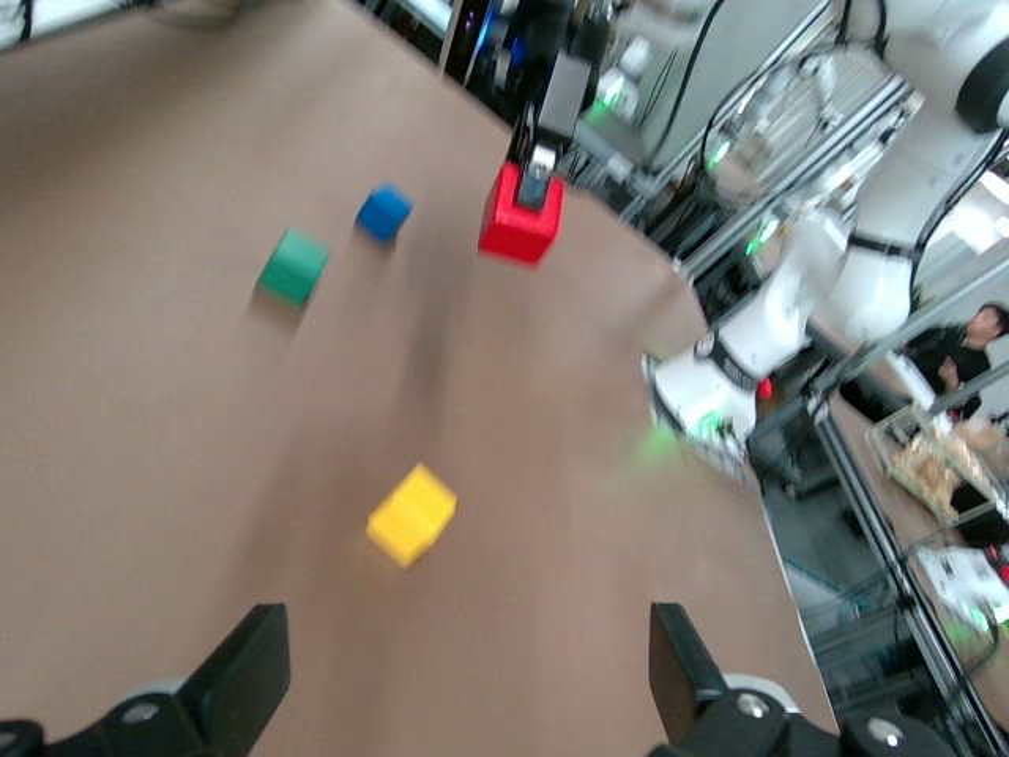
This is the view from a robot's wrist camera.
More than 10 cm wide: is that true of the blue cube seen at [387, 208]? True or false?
False.
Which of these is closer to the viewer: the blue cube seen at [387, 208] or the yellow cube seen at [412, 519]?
yellow cube
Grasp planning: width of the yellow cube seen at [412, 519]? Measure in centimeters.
5.4
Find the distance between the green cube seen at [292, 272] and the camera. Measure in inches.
24.8
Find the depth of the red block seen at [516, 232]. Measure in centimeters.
57.6
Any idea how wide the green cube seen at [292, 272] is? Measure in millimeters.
50
